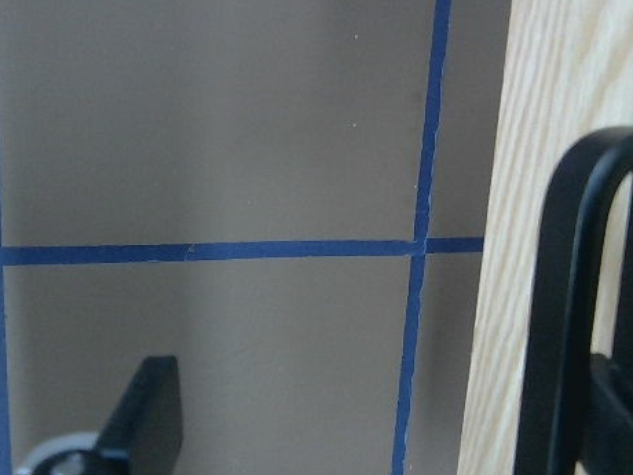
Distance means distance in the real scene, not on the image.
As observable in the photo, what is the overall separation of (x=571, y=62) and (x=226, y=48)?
0.684 feet

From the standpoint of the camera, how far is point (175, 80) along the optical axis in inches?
13.19

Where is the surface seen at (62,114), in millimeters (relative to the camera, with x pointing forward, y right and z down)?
(324, -128, -62)

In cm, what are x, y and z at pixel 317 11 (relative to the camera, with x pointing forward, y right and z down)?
(34.6, 0.0, -12.3)

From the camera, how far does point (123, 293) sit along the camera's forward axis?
1.167 ft

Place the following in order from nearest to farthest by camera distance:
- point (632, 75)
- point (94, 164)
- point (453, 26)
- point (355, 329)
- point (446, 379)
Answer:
point (632, 75), point (94, 164), point (453, 26), point (355, 329), point (446, 379)

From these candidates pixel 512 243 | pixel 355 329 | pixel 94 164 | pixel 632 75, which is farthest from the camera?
pixel 355 329

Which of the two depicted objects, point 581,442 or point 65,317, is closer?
point 581,442

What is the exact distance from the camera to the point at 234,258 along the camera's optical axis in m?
0.37

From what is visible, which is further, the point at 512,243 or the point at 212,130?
the point at 212,130

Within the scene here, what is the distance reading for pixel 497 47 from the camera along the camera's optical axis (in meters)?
0.38

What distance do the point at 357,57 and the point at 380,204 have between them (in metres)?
0.09

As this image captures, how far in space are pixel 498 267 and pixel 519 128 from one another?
44 millimetres

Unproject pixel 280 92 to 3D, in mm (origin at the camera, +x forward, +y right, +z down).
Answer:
(352, -20, -79)

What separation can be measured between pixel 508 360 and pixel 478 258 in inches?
8.62

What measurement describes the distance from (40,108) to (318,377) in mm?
221

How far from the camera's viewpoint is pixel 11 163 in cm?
32.3

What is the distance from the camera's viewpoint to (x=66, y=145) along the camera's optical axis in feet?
1.08

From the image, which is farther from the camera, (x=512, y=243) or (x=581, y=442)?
(x=512, y=243)

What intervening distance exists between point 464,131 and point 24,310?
0.27 m

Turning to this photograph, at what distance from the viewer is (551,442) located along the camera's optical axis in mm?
132

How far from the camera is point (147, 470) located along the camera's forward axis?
12.0 cm

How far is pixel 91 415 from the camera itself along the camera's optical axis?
368mm
